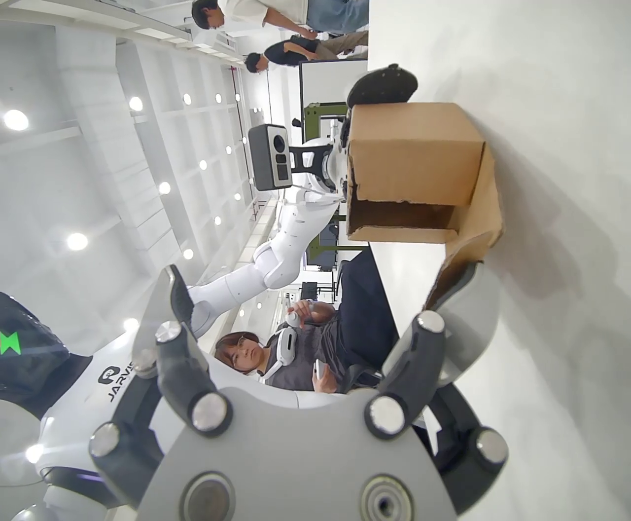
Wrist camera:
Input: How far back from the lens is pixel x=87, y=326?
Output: 3799 millimetres
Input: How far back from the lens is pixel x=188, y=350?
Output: 74 millimetres
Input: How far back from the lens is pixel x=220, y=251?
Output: 6576 millimetres
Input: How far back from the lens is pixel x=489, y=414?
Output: 138 millimetres
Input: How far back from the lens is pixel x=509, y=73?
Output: 113 millimetres
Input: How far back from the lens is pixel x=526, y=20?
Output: 96 millimetres
